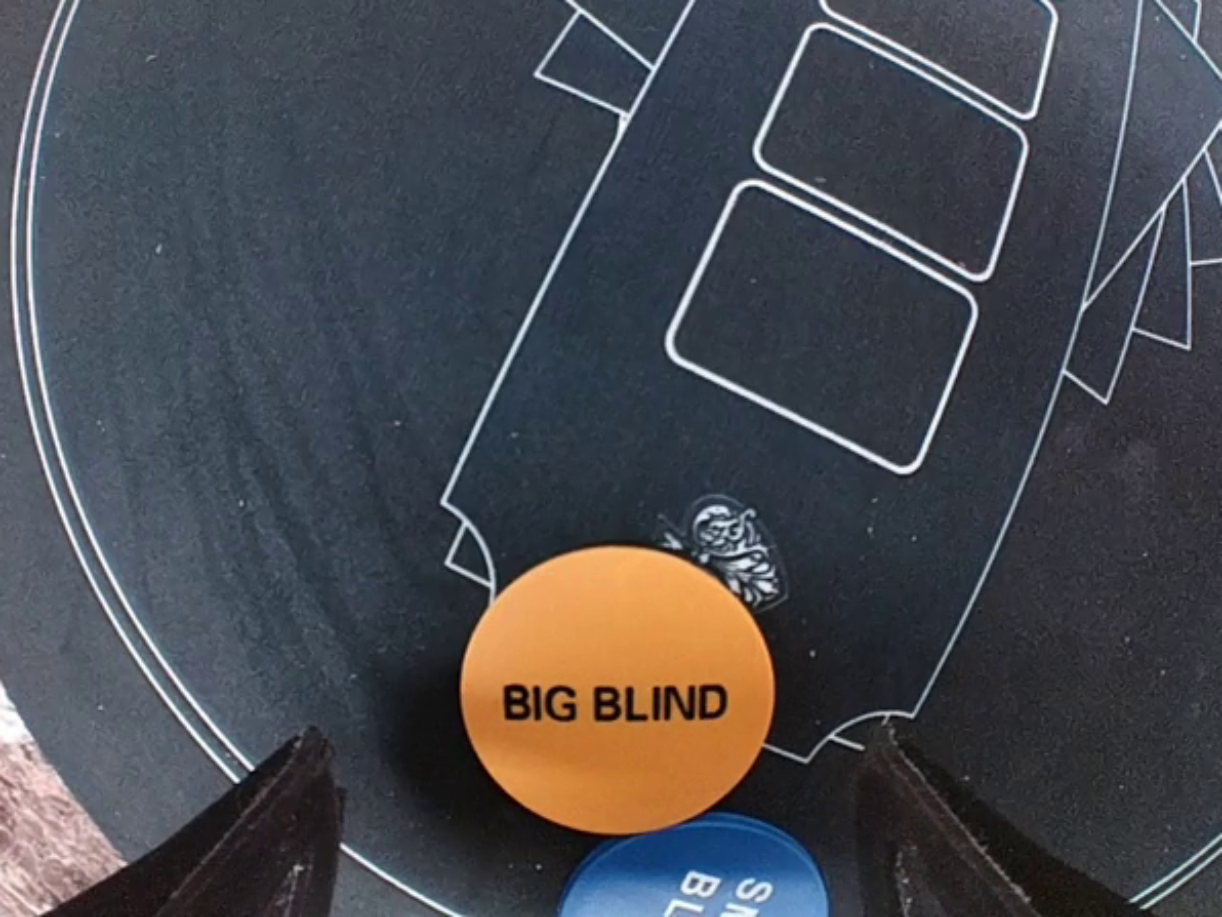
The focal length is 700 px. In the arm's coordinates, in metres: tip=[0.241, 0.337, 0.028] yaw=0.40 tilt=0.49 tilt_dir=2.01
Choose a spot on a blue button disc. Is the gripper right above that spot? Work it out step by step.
Blue button disc: at (720, 864)
Going straight down, the gripper lands at: (598, 763)
Error right in the image ≈ 0.021 m
Error up in the image ≈ -0.021 m
Image right, in the arm's axes = (cos(yaw), sin(yaw)) = (cos(0.40), sin(0.40)) = (0.921, 0.389)
Image up, in the arm's axes = (-sin(yaw), cos(yaw)) = (-0.389, 0.921)
Move = error right · image right + error up · image up = 0.021 · (0.921, 0.389) + (-0.021) · (-0.389, 0.921) = (0.028, -0.011) m
Target = tip + move = (0.241, 0.337) + (0.028, -0.011) = (0.269, 0.326) m
Length of the move = √(0.028² + (-0.011)²) = 0.030 m
Lined up (within 0.02 m)? 0.030 ≥ 0.02, so no
